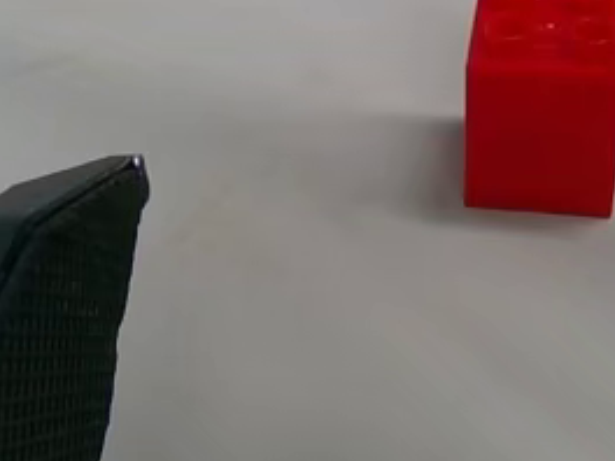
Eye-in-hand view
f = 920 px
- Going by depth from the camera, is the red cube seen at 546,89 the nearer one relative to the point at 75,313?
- no
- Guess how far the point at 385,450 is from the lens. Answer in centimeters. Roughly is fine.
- 16 cm
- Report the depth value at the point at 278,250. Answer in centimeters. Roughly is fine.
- 20 cm
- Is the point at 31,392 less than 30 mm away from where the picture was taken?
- no
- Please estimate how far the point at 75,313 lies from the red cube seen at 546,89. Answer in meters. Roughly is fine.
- 0.13 m
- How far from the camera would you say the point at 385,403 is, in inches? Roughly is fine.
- 7 in
